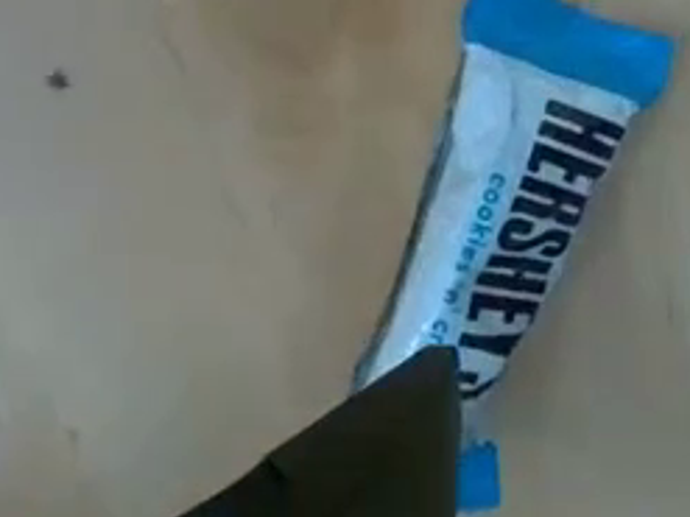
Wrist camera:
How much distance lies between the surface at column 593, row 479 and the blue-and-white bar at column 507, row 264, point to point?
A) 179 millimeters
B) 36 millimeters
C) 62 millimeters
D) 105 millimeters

C

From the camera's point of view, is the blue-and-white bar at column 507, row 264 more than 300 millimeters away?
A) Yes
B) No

B

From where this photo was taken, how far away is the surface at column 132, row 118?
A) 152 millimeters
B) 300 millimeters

A

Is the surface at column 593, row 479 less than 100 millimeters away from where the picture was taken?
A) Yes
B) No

B

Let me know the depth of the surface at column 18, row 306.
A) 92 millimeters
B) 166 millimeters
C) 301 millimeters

B

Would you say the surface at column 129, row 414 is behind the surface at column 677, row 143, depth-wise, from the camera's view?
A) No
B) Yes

B

